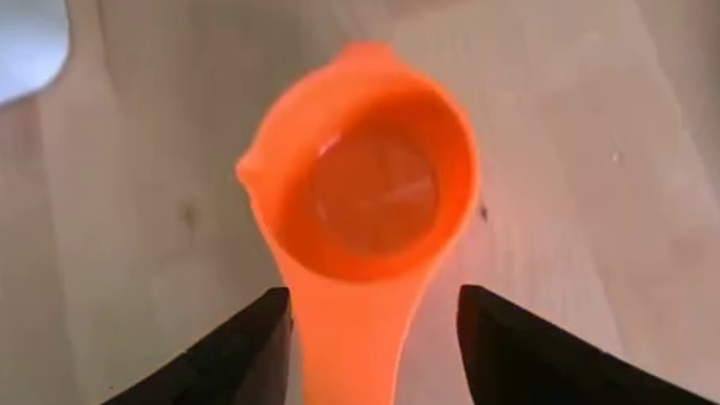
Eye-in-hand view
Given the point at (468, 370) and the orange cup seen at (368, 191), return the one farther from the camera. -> orange cup seen at (368, 191)
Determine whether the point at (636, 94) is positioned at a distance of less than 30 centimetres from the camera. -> Yes.
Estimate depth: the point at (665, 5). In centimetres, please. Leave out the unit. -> 21.2
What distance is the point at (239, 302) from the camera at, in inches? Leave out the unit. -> 8.8
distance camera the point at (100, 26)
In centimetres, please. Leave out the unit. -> 25.7
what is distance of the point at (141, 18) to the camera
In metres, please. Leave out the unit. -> 0.254
